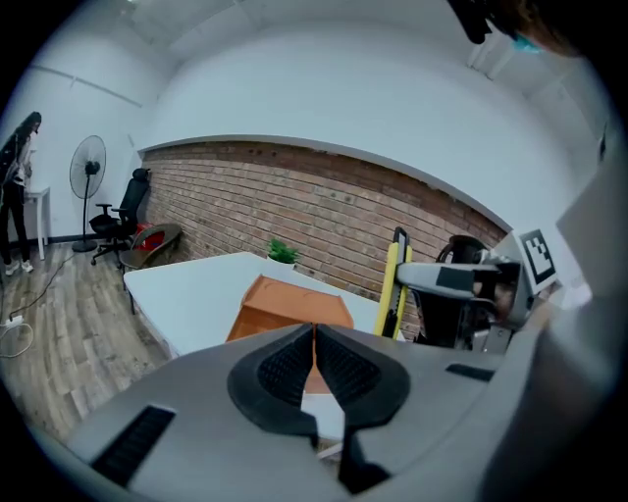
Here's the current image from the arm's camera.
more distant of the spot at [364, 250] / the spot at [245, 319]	The spot at [364, 250].
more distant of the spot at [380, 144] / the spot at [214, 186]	The spot at [214, 186].
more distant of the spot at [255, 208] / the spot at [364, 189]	The spot at [255, 208].
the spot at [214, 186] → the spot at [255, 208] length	45.4 cm.
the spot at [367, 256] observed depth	81.4 cm.
